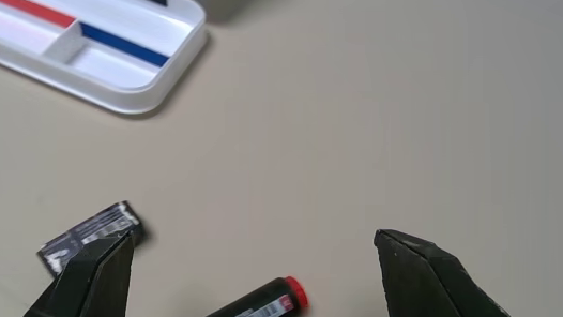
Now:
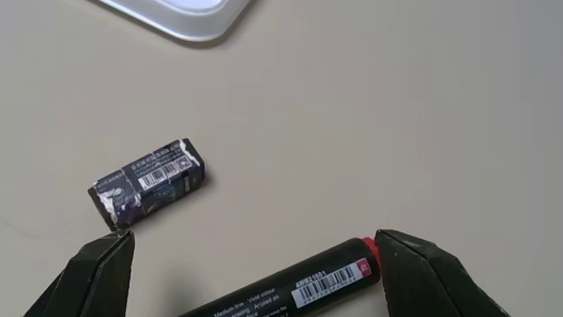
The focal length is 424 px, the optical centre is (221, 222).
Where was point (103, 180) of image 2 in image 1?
[50, 243]
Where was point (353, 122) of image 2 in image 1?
[273, 176]
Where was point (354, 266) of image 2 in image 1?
[277, 302]
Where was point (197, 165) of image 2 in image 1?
[135, 224]
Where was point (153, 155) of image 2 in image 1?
[95, 218]
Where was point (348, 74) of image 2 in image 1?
[267, 135]
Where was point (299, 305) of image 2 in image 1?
out of view
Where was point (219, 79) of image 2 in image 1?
[154, 146]
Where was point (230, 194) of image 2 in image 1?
[167, 247]
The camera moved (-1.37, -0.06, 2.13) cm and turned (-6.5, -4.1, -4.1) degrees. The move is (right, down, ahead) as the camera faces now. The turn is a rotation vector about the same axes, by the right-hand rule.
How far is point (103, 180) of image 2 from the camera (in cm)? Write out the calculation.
In image 1: (50, 243)
Lens distortion: small
Without the rotation = (50, 243) rotated by (6.5, 4.1, 4.1) degrees = (85, 184)
Parallax in x = 85 - 103 = -18 px
Pixels from centre = 85 - 221 = -136 px
Depth = (focal length × move right - pixels from centre × move ahead) / parallax = (424 × (-1.37) - (-136) × 2.13) / (-18) = (-580.88 - (-289.68)) / (-18) = -291.2 / (-18) = 16.2 cm
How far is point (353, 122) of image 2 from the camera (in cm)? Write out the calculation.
In image 1: (273, 176)
Lens distortion: small
Without the rotation = (273, 176) rotated by (6.5, 4.1, 4.1) degrees = (310, 131)
Parallax in x = 310 - 353 = -43 px
Pixels from centre = 310 - 221 = 89 px
Depth = (focal length × move right - pixels from centre × move ahead) / parallax = (424 × (-1.37) - 89 × 2.13) / (-43) = (-580.88 - 189.57) / (-43) = -770.45 / (-43) = 17.9 cm
